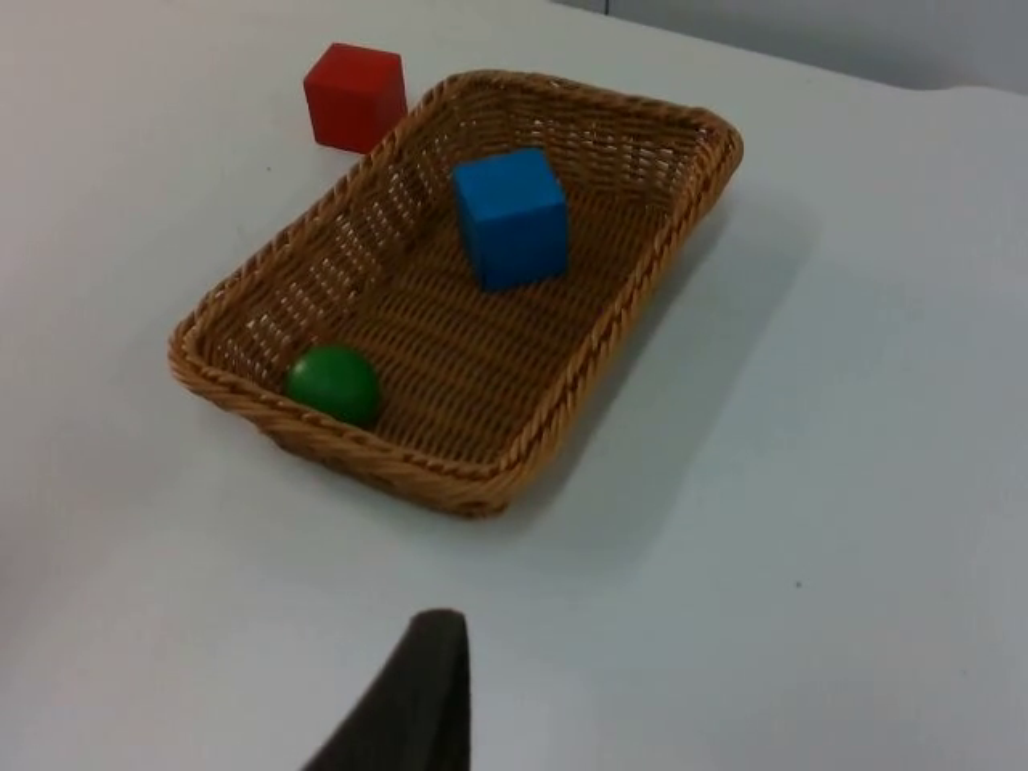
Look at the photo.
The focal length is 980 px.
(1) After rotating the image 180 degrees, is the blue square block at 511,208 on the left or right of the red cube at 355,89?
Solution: left
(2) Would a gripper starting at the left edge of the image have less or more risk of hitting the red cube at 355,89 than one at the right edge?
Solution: more
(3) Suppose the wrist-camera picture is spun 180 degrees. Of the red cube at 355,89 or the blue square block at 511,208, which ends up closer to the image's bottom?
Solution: the red cube
